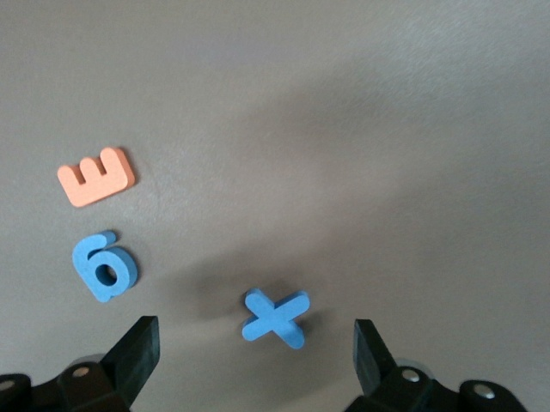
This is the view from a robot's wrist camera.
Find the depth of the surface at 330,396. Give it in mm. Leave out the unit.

181

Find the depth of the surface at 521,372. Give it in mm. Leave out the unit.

177

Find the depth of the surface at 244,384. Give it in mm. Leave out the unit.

181

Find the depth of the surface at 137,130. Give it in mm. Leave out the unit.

159

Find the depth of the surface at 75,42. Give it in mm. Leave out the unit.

153

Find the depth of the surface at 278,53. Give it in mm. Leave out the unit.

152

